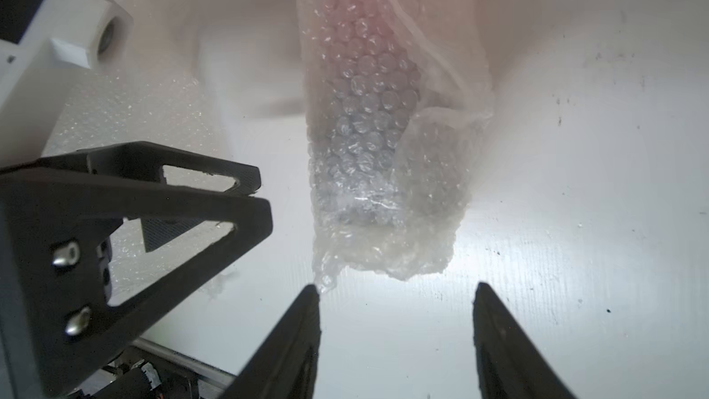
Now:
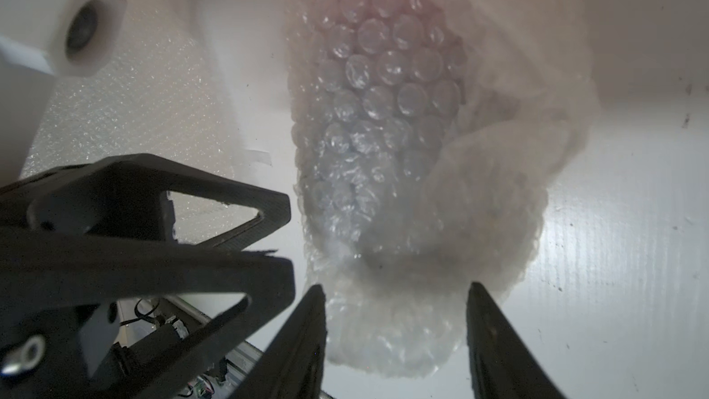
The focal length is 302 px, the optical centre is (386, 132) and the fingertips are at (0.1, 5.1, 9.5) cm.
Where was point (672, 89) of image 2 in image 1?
[548, 102]
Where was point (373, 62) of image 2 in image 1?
[367, 79]
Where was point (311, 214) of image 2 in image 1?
[322, 182]
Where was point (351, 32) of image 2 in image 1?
[354, 63]
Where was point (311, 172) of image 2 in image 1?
[325, 151]
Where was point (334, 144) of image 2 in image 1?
[342, 130]
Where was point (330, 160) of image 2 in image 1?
[339, 140]
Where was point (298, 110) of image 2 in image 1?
[310, 116]
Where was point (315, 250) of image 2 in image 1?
[325, 209]
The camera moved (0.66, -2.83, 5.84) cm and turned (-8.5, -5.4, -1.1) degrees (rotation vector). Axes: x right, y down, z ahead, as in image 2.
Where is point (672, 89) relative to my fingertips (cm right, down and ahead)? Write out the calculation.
Same point in image 1: (548, 102)
Lens distortion: small
With the camera's turn undone = (548, 102) rotated by (8.5, 5.4, 1.1) degrees = (593, 56)
Disparity in x = 593 - 672 = -79 px
Pixels from centre = 593 - 386 = 207 px
Depth = (focal length * move right - pixels from centre * move ahead) / disparity = (302 * 0.66 - 207 * 5.84) / (-79) = (199.32 - 1208.88) / (-79) = -1009.56 / (-79) = 12.8 cm
Right of the camera = (x - centre x) * depth / focal length = (672 - 386) * 12.8 / 302 = 12.1 cm
Down from the camera = (y - centre y) * depth / focal length = (89 - 132) * 12.8 / 302 = -1.8 cm
From the fingertips = (right, down, depth) - fingertips = (12.1, -1.8, 12.8) - (0.1, 5.1, 9.5) = (12.0, -6.9, 3.3) cm
Between the fingers? no
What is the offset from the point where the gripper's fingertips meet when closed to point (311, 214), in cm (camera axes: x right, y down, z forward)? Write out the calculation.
Same point in image 1: (322, 182)
Lens distortion: small
With the camera's turn undone = (322, 182) rotated by (8.5, 5.4, 1.1) degrees = (351, 135)
Disparity in y = 135 - 214 = -79 px
Pixels from centre = 135 - 132 = 3 px
Depth = (focal length * move down - pixels from centre * move ahead) / disparity = (302 * (-2.83) - 3 * 5.84) / (-79) = (-854.66 - 17.52) / (-79) = -872.18 / (-79) = 11.0 cm
Right of the camera: about -2.7 cm
Down from the camera: about 2.8 cm
From the fingertips = (right, down, depth) - fingertips = (-2.7, 2.8, 11.0) - (0.1, 5.1, 9.5) = (-2.8, -2.3, 1.5) cm
Between the fingers? no
